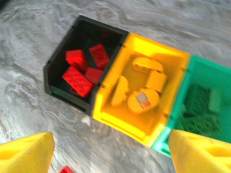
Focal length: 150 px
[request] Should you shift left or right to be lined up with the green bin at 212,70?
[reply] right
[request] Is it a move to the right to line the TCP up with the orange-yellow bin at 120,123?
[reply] yes
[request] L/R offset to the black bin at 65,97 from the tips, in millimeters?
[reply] 92 millimeters left
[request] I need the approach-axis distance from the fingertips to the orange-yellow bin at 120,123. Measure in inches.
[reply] around 5.8 inches
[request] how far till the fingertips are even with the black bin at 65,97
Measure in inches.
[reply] around 7.8 inches
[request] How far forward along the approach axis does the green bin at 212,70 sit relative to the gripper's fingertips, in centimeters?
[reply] around 17.7 centimeters
